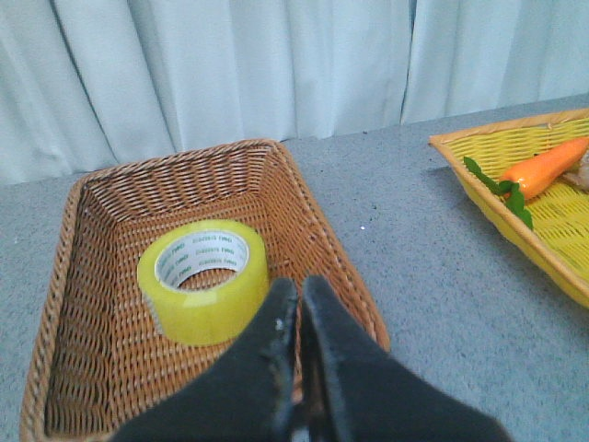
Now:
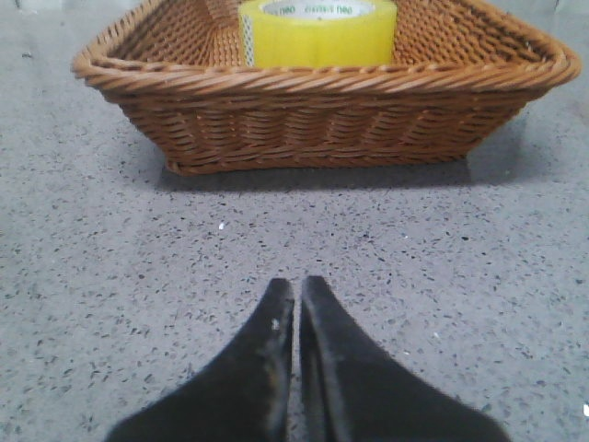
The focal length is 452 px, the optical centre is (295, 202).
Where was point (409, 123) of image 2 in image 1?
hidden
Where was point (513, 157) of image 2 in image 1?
hidden
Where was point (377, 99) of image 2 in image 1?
hidden
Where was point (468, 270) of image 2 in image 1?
out of view
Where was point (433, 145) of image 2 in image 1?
hidden
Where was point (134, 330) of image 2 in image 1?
out of view
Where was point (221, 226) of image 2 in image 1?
out of view
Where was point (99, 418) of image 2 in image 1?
out of view
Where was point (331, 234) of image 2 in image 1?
out of view
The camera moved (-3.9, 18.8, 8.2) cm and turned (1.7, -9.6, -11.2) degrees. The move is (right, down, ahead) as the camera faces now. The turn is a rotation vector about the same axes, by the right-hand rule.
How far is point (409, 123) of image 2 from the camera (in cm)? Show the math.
In image 1: hidden, so can't triangulate
Depth by eye ≈ 22.7 cm
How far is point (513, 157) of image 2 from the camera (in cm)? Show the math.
In image 1: hidden, so can't triangulate
Depth by eye ≈ 27.2 cm
